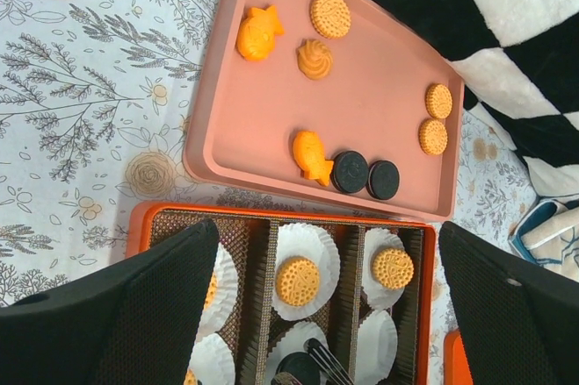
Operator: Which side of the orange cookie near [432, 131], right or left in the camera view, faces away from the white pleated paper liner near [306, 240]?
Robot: right
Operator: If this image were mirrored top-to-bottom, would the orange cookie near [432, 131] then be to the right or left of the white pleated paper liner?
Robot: right
